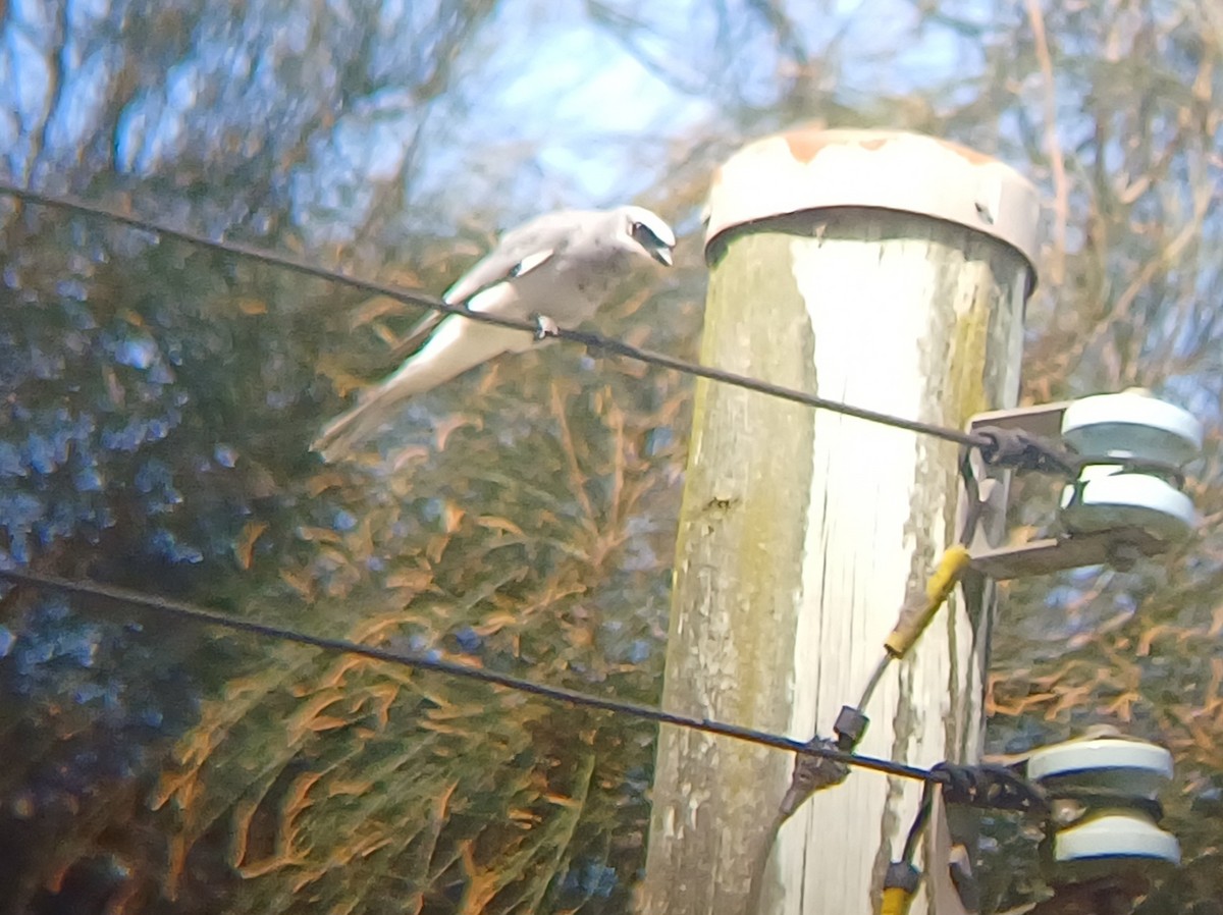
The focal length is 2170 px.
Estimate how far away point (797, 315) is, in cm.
144.8
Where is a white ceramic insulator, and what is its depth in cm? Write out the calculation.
Location: (1126, 504)
Opposite edges: (1062, 495), (1197, 513)
Apparent size = √((1197 − 1062)² + (513 − 495)²) = 136 px
Physical size ≈ 8.9 cm
Distance from the camera = focal length × physical size / apparent size = 2170 × 8.9 / 136 = 142.0 cm
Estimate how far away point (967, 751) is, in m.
1.402
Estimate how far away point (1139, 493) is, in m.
1.409
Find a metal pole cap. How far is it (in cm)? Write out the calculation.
Location: (874, 183)
Opposite edges: (715, 171), (1039, 199)
Apparent size = √((1039 − 715)² + (199 − 171)²) = 325 px
Physical size ≈ 21.9 cm
Distance from the camera = focal length × physical size / apparent size = 2170 × 21.9 / 325 = 146.2 cm
